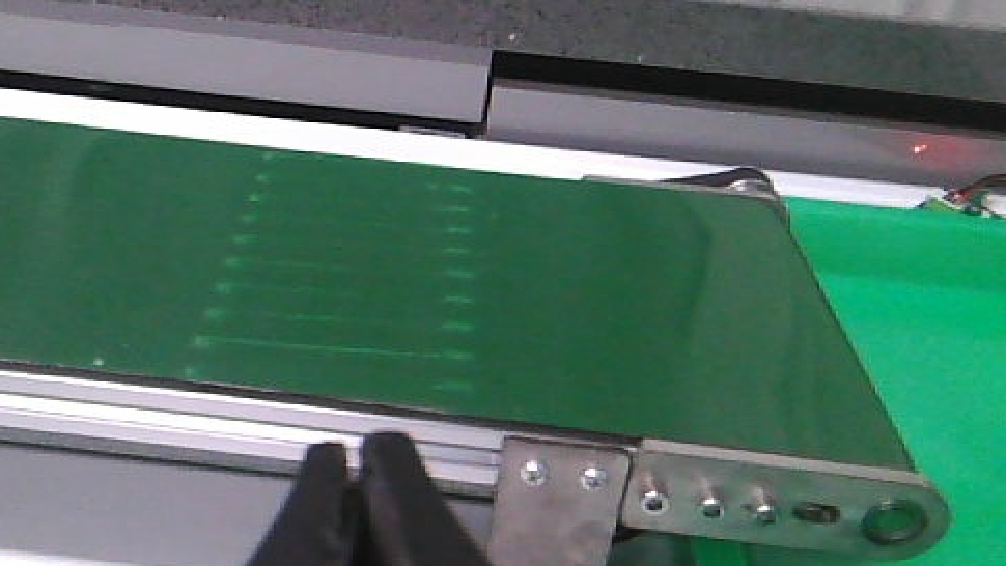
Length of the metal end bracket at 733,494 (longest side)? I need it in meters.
Approximately 0.08 meters.
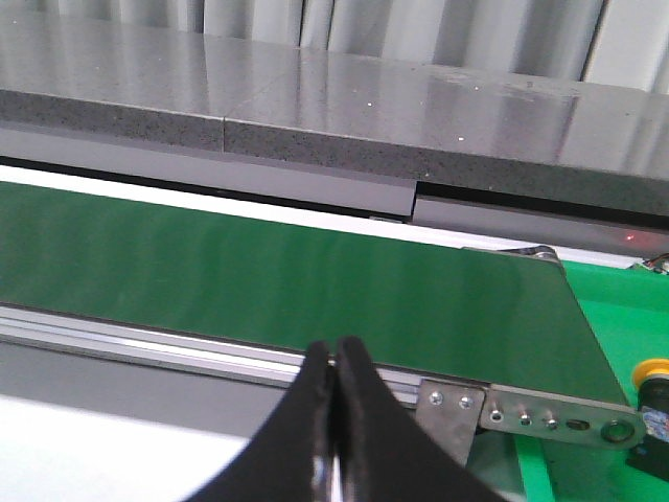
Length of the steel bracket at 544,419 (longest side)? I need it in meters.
Approximately 0.08 meters.
